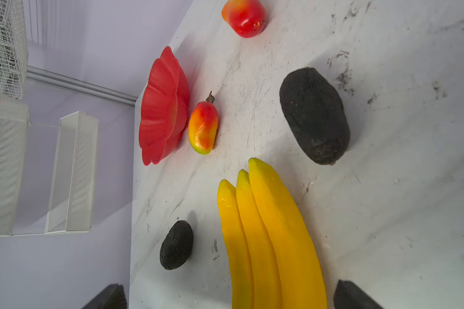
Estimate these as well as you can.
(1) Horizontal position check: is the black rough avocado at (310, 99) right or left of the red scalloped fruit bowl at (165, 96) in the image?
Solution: right
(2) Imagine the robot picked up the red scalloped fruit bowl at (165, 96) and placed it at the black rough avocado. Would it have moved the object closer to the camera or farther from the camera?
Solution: closer
